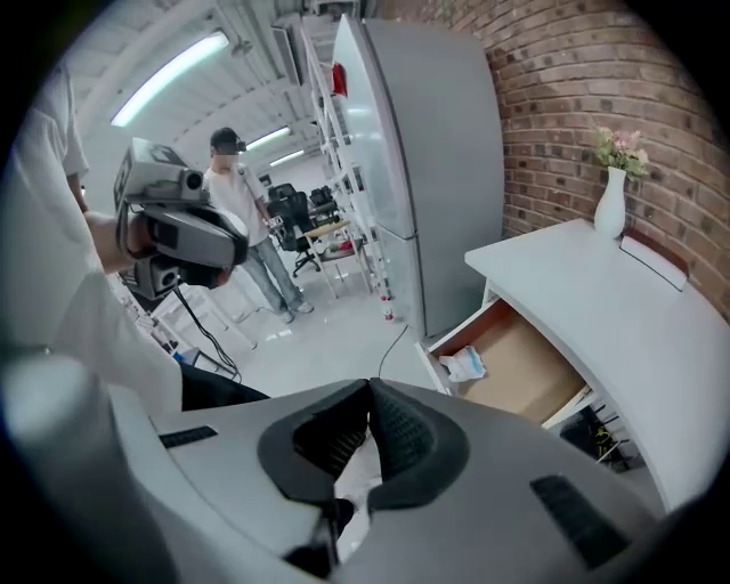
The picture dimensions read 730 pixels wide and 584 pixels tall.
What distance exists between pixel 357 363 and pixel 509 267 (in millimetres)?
1053

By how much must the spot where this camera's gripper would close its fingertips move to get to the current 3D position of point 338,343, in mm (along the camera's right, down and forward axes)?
(-217, 357, 1185)

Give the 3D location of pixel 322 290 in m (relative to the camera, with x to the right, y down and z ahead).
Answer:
(-0.517, -0.008, 1.946)

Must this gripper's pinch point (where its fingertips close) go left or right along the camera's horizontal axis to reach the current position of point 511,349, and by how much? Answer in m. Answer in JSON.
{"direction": "right", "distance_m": 0.409}

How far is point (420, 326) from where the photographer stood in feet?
3.31

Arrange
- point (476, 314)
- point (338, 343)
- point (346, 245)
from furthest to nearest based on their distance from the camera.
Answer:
point (346, 245)
point (338, 343)
point (476, 314)

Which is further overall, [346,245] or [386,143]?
[346,245]

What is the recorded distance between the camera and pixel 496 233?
76.3 centimetres

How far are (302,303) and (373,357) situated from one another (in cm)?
96.8

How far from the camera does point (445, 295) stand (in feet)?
2.98

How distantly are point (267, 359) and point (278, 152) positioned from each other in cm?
498.0

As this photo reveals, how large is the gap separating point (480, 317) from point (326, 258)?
1.32 metres

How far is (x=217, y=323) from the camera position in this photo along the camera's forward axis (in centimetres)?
203.3

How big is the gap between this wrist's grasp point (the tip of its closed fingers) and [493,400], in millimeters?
463

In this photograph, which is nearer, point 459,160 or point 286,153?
point 459,160

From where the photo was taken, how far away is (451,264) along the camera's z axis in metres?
0.80

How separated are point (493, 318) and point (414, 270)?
0.41 meters

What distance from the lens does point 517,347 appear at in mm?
376

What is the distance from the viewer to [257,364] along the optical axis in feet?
4.24

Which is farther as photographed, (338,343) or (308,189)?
(308,189)

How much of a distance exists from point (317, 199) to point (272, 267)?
366.1cm

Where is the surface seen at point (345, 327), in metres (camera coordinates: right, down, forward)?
(-0.184, 0.308, 1.405)

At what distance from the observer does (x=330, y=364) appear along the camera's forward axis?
116.0 centimetres

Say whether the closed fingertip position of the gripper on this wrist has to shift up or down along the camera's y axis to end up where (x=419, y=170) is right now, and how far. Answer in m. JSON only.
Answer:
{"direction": "up", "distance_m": 0.492}

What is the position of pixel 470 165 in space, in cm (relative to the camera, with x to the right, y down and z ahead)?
(42.6, -51.6, 55.6)

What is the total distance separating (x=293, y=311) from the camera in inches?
68.43

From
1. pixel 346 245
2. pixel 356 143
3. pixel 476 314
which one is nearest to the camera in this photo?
pixel 476 314
